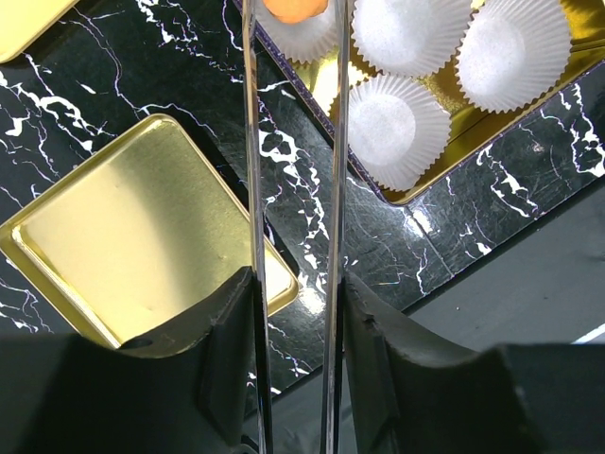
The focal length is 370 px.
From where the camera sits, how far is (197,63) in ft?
0.833

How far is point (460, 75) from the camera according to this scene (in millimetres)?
227

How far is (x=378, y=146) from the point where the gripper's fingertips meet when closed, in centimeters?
12.8

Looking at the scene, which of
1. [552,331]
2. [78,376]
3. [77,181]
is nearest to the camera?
[78,376]

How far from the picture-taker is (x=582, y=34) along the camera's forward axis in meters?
0.224

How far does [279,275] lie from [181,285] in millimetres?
81

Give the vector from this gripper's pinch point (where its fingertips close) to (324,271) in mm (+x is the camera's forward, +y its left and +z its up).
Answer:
(158, -19, -15)

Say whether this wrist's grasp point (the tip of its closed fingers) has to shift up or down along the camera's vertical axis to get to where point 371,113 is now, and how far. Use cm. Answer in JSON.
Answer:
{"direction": "up", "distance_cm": 9.4}

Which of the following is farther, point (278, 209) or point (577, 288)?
point (577, 288)

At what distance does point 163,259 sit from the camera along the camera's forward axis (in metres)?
0.297

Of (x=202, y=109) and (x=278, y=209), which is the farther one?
(x=278, y=209)

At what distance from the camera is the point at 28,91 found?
25.5cm

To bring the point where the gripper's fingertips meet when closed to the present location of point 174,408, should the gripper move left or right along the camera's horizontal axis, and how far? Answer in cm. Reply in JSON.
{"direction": "left", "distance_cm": 1.9}

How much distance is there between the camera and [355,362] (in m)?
0.113

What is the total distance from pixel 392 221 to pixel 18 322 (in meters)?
0.327

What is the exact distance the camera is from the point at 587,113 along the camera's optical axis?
27.3cm

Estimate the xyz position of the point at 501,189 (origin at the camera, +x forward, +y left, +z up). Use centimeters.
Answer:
(29.0, -15.7, 3.2)

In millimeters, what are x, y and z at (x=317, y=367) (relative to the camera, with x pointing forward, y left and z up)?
(338, -12, -126)

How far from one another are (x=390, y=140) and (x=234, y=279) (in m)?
0.158

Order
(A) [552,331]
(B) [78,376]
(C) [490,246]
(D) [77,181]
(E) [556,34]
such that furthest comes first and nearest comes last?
(A) [552,331] > (C) [490,246] > (D) [77,181] > (E) [556,34] > (B) [78,376]

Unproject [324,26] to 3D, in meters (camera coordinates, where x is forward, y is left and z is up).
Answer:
(0.218, -0.012, 0.122)

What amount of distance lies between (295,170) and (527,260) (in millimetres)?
209

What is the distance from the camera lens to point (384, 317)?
0.094 metres

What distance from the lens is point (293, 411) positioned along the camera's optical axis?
1.139 ft

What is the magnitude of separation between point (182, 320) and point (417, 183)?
0.661ft

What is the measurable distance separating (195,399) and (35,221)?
290 millimetres
